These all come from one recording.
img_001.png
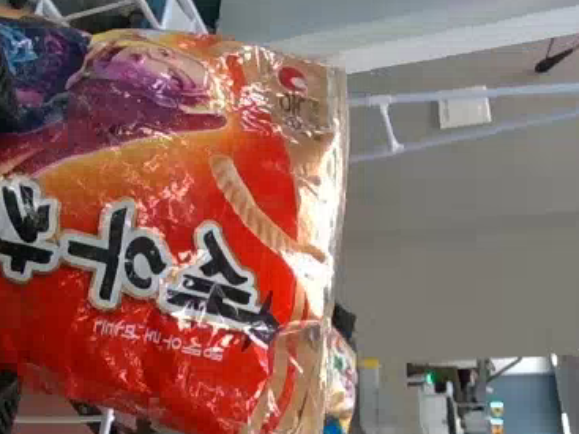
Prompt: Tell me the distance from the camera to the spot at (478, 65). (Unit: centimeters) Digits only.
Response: 164

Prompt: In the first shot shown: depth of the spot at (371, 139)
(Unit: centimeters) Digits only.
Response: 143

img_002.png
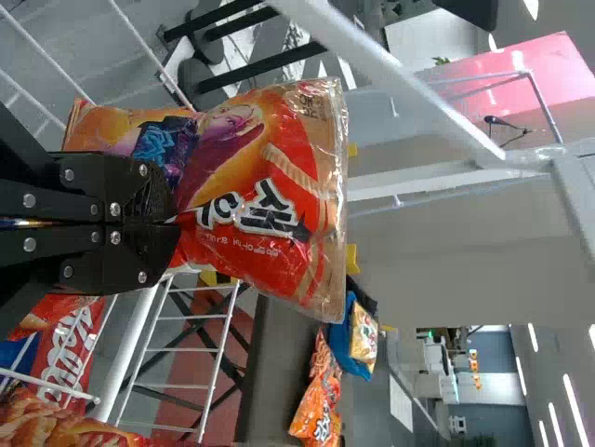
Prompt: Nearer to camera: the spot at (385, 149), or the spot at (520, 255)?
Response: spot at (520, 255)

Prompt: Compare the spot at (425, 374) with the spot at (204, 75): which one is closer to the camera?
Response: spot at (204, 75)

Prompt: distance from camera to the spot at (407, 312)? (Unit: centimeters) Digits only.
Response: 181

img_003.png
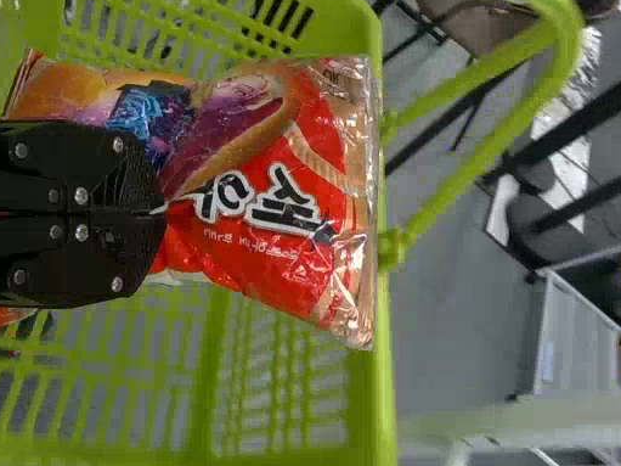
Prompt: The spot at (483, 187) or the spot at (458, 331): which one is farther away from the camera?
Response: spot at (483, 187)

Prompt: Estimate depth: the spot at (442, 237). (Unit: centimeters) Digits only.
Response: 172

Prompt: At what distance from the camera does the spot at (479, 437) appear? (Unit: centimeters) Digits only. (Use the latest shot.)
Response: 22

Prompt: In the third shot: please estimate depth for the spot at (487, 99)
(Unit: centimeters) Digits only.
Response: 226

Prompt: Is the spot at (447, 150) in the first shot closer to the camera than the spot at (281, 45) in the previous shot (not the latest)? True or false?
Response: true

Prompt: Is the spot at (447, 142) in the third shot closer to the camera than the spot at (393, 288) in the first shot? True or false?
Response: false

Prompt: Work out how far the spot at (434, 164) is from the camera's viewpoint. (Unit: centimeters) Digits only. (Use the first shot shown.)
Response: 142

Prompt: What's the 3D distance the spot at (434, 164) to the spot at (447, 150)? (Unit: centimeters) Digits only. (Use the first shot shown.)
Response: 4

